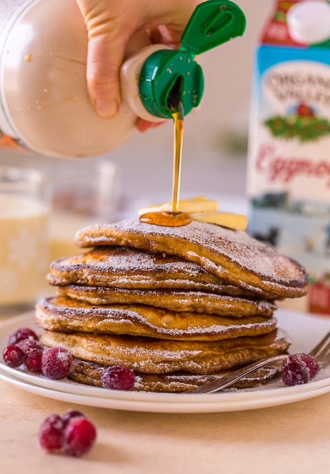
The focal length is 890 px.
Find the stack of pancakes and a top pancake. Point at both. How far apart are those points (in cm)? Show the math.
Stack of pancakes: at (168, 303), depth ≈ 45.1 cm
Top pancake: at (208, 253), depth ≈ 45.7 cm
Difference across the image ≈ 3.3 cm
Depth difference = 45.7 - 45.1 = 0.6 cm
Straight-line distance = sqrt(difference across the image^2 + depth difference^2) = sqrt(3.3^2 + 0.6^2) = 3.4 cm
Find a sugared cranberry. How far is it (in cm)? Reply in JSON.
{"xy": [78, 436], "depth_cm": 39.0}
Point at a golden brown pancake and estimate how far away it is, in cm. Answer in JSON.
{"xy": [167, 351], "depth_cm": 44.9}
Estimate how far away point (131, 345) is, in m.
0.45
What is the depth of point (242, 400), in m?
0.42
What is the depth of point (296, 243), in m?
0.68
